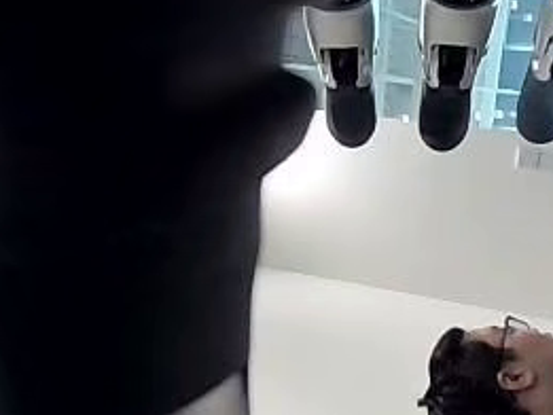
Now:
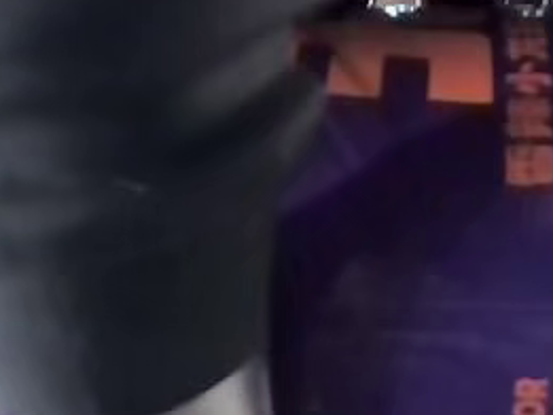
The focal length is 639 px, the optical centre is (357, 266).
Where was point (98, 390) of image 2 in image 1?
on the gripper
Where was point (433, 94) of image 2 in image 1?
out of view
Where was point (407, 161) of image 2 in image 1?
out of view
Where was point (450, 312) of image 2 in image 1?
out of view
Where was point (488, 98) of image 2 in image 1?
out of view
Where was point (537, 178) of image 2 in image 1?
out of view
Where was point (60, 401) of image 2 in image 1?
on the gripper
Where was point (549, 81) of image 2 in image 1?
out of view
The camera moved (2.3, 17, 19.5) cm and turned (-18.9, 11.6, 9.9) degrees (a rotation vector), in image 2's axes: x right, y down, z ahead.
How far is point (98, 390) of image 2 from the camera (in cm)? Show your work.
Same point in image 1: it moves with the camera, so can't triangulate
Depth ≈ 6.0 cm
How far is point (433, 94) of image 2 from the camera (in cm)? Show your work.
Same point in image 1: out of view, so can't triangulate
Depth ≈ 7.4 cm
